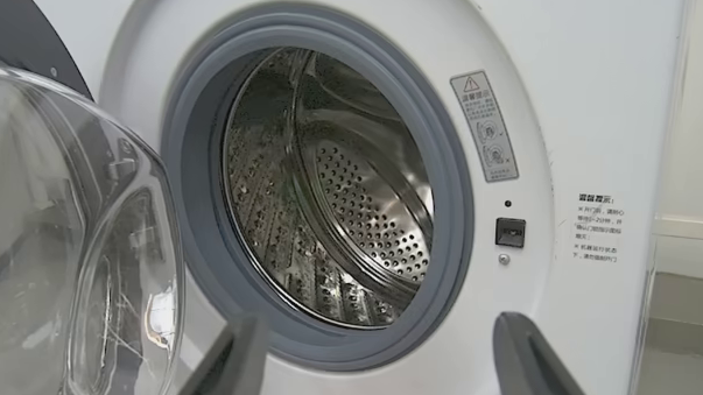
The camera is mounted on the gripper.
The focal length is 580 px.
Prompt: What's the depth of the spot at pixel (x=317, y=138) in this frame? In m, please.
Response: 0.901 meters

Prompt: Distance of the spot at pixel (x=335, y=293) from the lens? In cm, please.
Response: 82.3 centimeters

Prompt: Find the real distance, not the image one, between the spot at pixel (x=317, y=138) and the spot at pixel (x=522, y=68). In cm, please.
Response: 54.0 centimeters

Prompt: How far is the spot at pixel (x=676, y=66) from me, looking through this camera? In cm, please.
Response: 34.6 centimeters

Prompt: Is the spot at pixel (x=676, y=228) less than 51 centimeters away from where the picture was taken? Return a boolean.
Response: false

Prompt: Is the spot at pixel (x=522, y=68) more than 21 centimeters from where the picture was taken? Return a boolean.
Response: true

